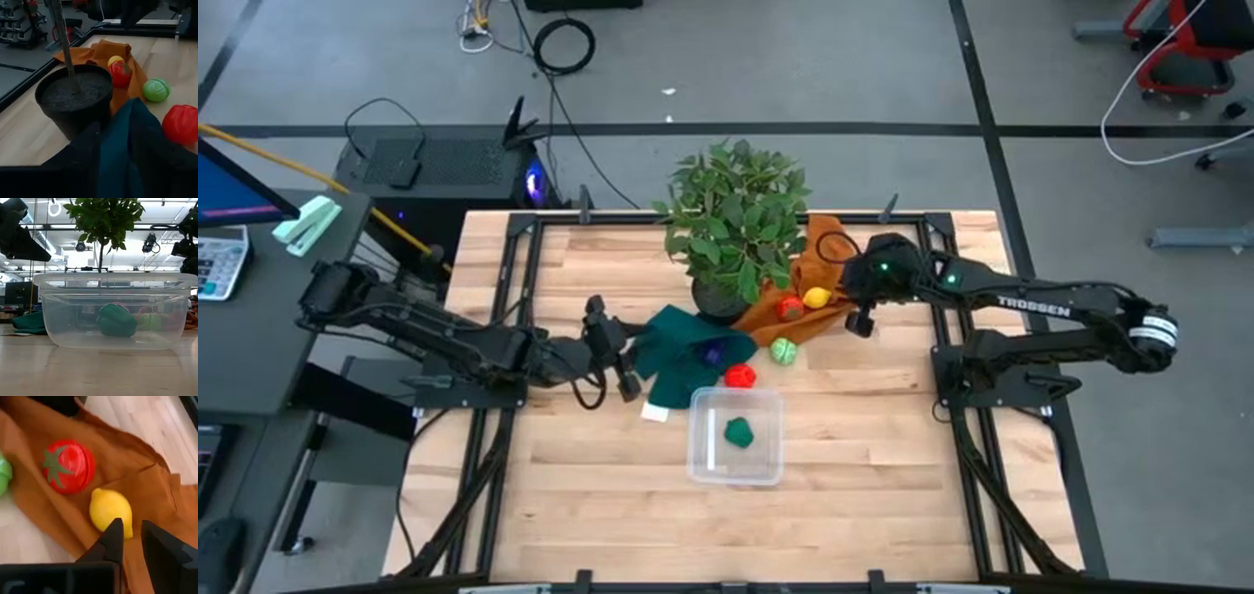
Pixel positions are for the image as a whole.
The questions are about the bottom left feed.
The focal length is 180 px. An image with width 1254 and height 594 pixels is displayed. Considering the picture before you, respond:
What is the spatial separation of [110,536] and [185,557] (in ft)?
0.106

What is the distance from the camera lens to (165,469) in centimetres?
23.8

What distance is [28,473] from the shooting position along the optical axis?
0.642ft

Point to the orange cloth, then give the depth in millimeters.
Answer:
[197,506], 230 millimeters

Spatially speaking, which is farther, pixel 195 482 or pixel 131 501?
pixel 195 482

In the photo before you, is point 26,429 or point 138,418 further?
point 138,418

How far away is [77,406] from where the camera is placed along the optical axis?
24.0cm

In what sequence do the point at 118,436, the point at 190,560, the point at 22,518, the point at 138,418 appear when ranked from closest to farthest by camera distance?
the point at 190,560 → the point at 22,518 → the point at 118,436 → the point at 138,418

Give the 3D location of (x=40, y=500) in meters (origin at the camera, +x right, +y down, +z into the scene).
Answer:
(-0.062, 0.006, 0.197)

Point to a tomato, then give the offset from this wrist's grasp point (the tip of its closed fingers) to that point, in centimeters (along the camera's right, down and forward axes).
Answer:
(68,466), offset (-4.8, -4.7, 6.6)

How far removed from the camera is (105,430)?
0.237m

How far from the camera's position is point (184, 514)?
0.221 m

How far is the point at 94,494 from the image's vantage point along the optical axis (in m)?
0.192

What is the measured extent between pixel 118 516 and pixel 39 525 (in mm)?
86

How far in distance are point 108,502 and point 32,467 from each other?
8.5 cm

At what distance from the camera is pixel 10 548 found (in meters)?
0.194

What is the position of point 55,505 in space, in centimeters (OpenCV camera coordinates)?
(-4.3, 1.0, 18.4)

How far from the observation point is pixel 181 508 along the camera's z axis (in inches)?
8.81

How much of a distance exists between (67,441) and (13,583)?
0.536 feet

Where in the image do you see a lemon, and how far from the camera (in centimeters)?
[110,508], 17.8 centimeters
